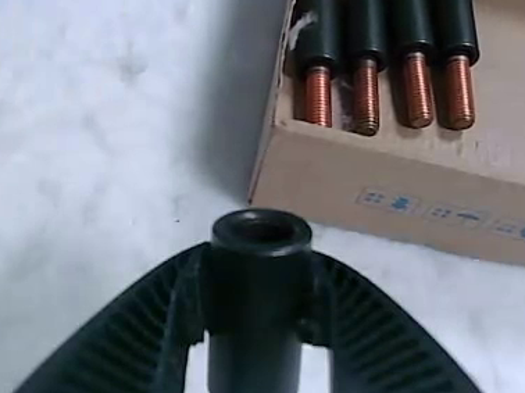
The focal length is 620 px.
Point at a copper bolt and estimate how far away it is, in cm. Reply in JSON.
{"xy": [460, 89], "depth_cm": 24.3}
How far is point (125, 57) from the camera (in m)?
0.242
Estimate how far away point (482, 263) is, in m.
0.222
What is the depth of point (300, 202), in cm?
20.5
